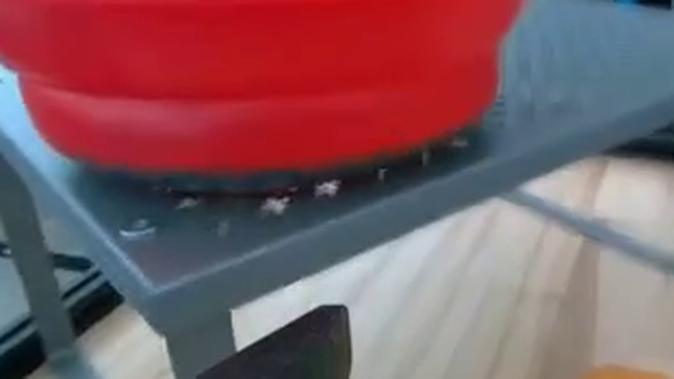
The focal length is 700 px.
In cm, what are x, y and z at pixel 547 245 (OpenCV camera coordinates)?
(13.9, 3.7, 44.8)

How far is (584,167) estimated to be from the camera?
1.817 ft

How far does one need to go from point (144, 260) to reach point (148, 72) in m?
0.043

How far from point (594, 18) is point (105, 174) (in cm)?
26.8

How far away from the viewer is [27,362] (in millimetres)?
388

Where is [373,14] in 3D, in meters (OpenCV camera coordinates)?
(0.008, -0.037, 0.152)

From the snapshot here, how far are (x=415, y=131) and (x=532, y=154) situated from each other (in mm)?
49

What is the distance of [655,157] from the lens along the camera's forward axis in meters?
0.556

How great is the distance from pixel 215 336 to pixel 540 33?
242mm

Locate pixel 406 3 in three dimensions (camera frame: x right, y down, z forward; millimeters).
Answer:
(15, -40, 153)

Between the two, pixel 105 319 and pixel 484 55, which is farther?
pixel 105 319

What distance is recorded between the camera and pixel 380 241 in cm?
18.7

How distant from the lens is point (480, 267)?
0.433m

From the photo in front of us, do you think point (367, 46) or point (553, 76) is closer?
point (367, 46)

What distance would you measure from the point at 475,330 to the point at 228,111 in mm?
251

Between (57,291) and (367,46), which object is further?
(57,291)

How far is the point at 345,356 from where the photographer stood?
0.346 ft

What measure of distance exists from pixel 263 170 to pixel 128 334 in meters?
0.264

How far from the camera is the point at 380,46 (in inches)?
6.26

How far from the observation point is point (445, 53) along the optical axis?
172 mm

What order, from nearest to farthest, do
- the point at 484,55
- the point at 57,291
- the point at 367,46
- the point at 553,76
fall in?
the point at 367,46, the point at 484,55, the point at 553,76, the point at 57,291

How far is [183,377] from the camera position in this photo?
0.169 metres

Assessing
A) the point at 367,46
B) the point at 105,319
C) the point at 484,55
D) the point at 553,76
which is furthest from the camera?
the point at 105,319
